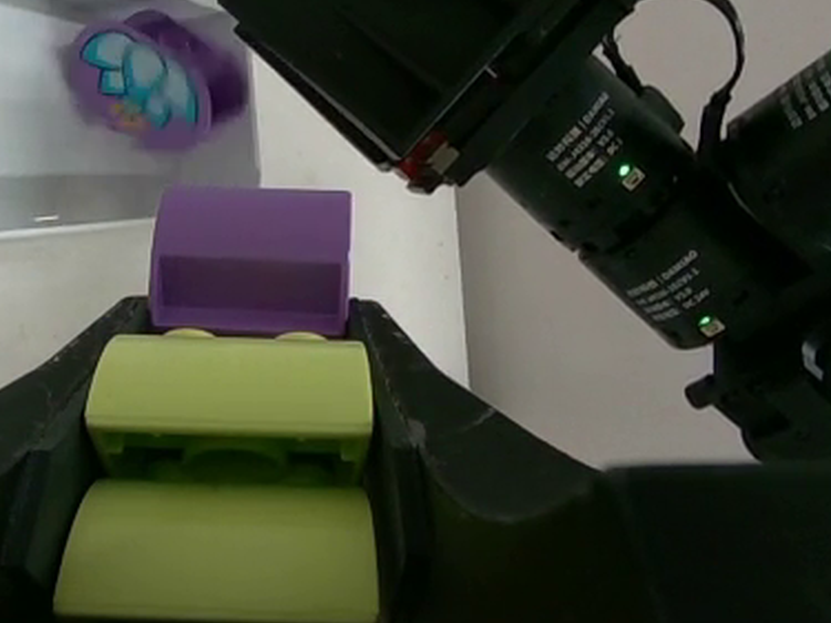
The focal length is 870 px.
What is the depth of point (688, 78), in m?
0.718
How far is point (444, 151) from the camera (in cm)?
27.8
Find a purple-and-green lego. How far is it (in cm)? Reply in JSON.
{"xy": [249, 260], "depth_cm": 14.3}
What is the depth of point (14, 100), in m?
0.312
